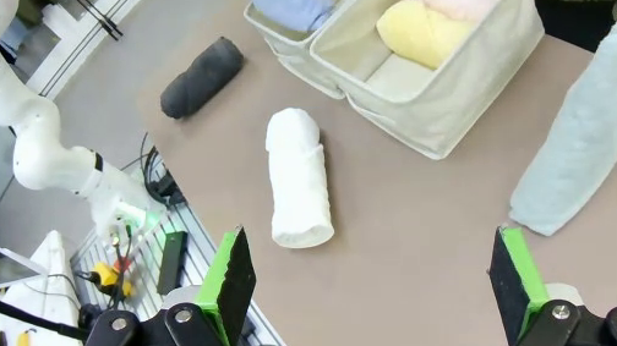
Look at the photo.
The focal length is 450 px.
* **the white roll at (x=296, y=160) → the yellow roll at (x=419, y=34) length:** 26.4 centimeters
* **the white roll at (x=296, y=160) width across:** 8.0 centimeters
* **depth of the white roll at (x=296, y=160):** 62.8 centimeters
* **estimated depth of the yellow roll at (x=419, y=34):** 67.0 centimeters
